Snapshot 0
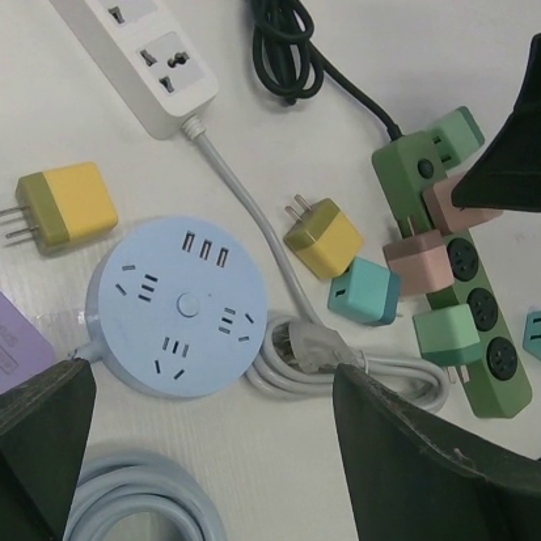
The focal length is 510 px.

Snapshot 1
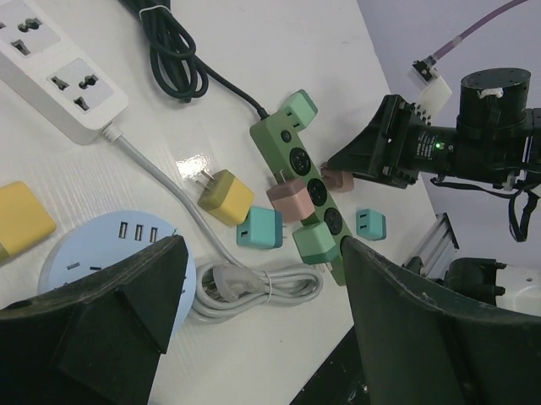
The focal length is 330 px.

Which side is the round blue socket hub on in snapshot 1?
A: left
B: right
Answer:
A: left
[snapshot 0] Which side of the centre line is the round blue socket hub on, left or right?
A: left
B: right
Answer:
A: left
